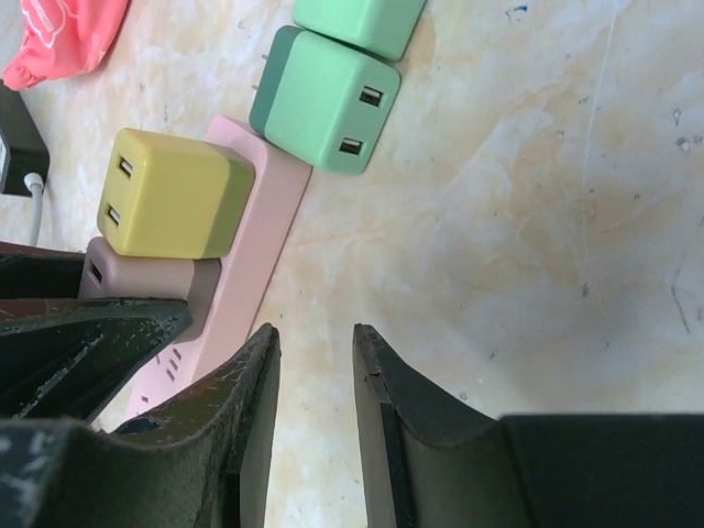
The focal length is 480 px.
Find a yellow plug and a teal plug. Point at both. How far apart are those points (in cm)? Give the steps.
Yellow plug: at (177, 180), depth ≈ 15.8 cm
Teal plug: at (329, 88), depth ≈ 15.7 cm
Difference across the image ≈ 5.9 cm
Depth difference = 15.8 - 15.7 = 0.1 cm
Distance = sqrt(difference across the image^2 + depth difference^2) = sqrt(5.9^2 + 0.1^2) = 5.9 cm
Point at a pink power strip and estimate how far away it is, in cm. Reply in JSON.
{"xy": [193, 358], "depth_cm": 21.3}
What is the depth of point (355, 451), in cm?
18.5
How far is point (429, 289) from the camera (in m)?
0.162
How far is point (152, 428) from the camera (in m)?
0.071
